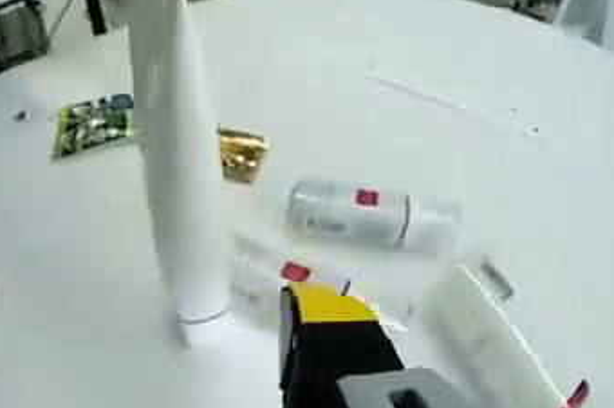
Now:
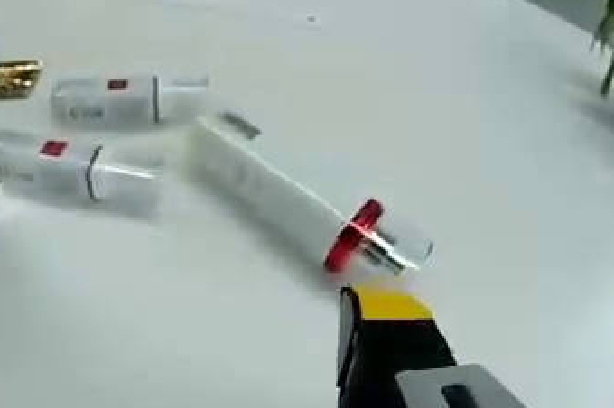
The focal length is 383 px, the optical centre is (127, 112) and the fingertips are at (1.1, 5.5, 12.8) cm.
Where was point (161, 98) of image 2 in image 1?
[412, 223]
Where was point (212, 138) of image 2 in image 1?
[469, 292]
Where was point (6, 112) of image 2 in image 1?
[229, 200]
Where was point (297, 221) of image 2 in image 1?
[518, 396]
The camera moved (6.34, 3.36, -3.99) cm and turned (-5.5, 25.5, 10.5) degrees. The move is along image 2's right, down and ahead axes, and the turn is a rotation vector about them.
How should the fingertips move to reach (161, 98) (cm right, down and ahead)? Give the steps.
In image 1: (412, 223)
Lens distortion: too large to triangulate
Depth ≈ 28.7 cm
Right of the camera = (x − centre x) × depth / focal length = (161 − 127) × 28.7 / 383 = 2.5 cm
Down from the camera = (y − centre y) × depth / focal length = (98 − 112) × 28.7 / 383 = -1.0 cm
Offset = (right, down, depth) − fingertips = (2.5, -1.0, 28.7) − (1.1, 5.5, 12.8) = (1.4, -6.5, 15.9) cm
Between the fingers? no
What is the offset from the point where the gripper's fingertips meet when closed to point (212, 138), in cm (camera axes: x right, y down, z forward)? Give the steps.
In image 1: (469, 292)
Lens distortion: too large to triangulate
Depth ≈ 23.4 cm
Right of the camera = (x − centre x) × depth / focal length = (212 − 127) × 23.4 / 383 = 5.2 cm
Down from the camera = (y − centre y) × depth / focal length = (138 − 112) × 23.4 / 383 = 1.6 cm
Offset = (right, down, depth) − fingertips = (5.2, 1.6, 23.4) − (1.1, 5.5, 12.8) = (4.1, -3.9, 10.6) cm
Between the fingers? no
